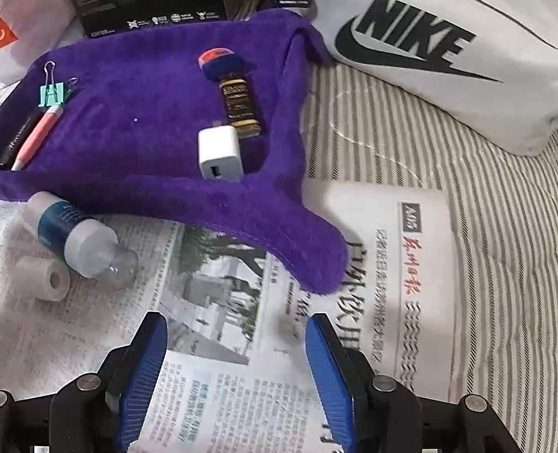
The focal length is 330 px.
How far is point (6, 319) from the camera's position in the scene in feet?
0.563

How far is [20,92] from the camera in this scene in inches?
10.70

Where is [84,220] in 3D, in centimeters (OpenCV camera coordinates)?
(-12.0, -0.4, 17.7)

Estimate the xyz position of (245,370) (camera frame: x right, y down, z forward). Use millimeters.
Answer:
(-17, 78, 162)

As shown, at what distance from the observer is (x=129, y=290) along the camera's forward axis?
0.186 metres

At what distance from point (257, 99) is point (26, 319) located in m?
0.251

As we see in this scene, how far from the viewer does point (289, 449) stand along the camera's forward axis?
13.6 centimetres

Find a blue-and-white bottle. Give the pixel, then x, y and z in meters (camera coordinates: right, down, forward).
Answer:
[76, 232], at (-0.121, 0.003, 0.168)

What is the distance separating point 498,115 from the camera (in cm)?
21.2

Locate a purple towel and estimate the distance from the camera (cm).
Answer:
(145, 132), 24.7 cm

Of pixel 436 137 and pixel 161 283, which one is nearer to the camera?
pixel 161 283

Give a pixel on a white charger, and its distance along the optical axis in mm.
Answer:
[219, 153], 194 mm

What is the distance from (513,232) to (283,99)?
0.197 m

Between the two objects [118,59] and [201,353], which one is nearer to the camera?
[201,353]

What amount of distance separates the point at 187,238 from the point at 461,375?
0.191 m

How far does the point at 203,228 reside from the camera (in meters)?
0.205

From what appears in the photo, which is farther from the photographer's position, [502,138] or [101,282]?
[502,138]

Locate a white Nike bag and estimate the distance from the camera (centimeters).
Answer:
[441, 26], 18.7 centimeters

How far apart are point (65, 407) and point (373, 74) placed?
316 millimetres

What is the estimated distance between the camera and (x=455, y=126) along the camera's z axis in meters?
0.251

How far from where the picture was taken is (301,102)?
23.7 cm

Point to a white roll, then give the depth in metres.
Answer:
(45, 272), 0.163 metres
